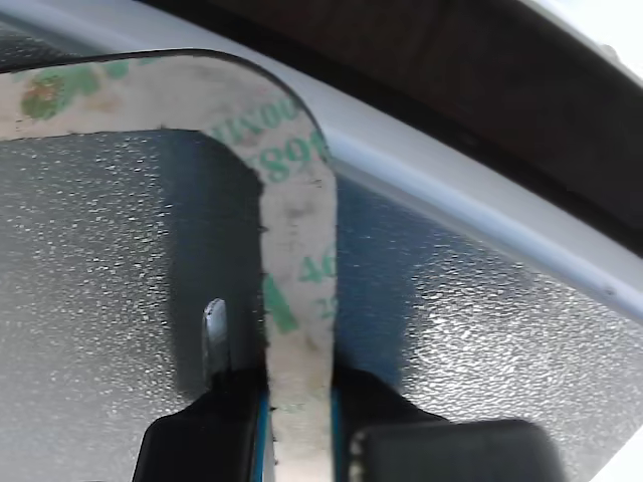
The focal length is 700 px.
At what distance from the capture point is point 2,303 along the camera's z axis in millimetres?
115
